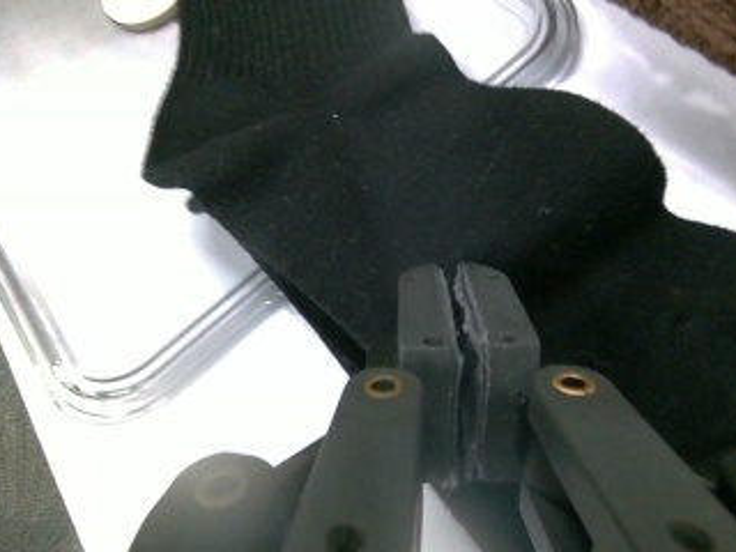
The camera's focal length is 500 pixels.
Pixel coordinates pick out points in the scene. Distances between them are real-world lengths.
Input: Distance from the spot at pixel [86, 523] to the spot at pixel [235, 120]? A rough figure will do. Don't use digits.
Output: One hundred seventeen millimetres.
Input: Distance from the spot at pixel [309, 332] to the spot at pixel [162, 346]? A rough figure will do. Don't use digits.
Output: Forty-five millimetres.
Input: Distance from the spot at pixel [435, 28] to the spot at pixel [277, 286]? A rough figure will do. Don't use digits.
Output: One hundred five millimetres.
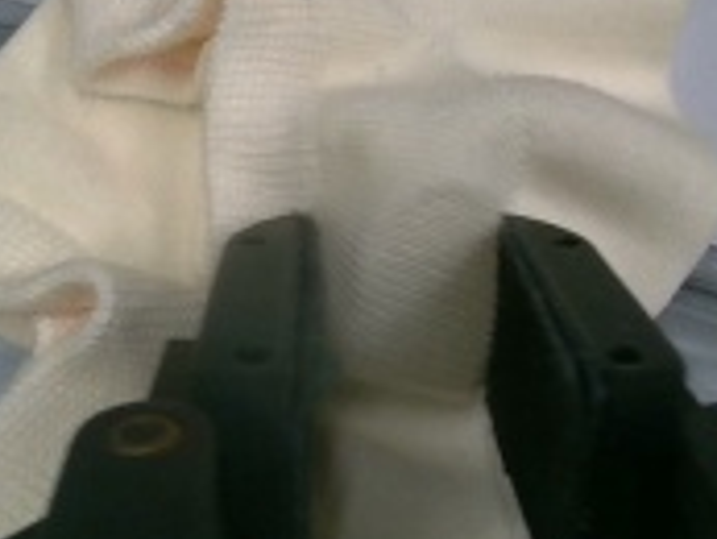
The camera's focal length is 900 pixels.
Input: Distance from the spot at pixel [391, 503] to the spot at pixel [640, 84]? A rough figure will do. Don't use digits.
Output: Sixty-eight millimetres.
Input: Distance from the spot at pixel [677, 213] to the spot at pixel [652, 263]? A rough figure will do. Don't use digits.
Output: Six millimetres.
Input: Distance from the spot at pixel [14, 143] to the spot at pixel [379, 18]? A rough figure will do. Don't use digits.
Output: Forty-four millimetres.
